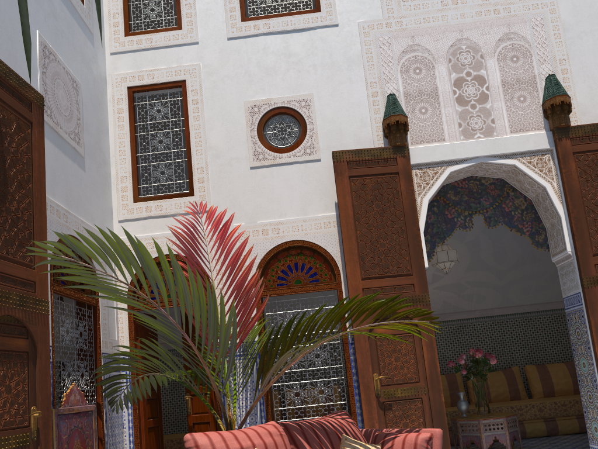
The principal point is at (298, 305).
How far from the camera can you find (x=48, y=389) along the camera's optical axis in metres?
2.52

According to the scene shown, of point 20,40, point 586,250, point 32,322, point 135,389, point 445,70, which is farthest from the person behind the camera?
point 445,70

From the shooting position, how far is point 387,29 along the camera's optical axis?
4.05m

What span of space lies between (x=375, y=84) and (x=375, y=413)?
251 centimetres

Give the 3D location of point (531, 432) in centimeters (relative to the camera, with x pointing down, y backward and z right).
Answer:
(126, -508, 231)

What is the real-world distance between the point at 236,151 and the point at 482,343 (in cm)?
364

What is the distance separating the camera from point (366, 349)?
3.58m

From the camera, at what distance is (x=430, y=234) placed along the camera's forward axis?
160 inches

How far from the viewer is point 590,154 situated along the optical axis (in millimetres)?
3753

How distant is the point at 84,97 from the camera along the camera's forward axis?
143 inches

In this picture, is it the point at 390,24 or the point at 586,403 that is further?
the point at 390,24

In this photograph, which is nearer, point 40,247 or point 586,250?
point 40,247

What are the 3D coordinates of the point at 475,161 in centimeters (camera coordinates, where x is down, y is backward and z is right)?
(-108, -385, 133)

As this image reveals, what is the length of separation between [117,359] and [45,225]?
2.96 ft

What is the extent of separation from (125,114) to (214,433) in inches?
113

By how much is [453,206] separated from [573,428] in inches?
106

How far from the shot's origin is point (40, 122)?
8.95 feet

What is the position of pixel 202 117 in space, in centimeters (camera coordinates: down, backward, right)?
(-147, -402, -76)

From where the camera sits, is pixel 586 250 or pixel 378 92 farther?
pixel 378 92

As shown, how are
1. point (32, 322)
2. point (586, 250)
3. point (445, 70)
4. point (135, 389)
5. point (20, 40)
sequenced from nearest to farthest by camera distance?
point (32, 322)
point (20, 40)
point (135, 389)
point (586, 250)
point (445, 70)

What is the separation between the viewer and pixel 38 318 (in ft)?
8.25

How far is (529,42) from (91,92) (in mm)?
3357

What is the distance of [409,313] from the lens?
294 centimetres
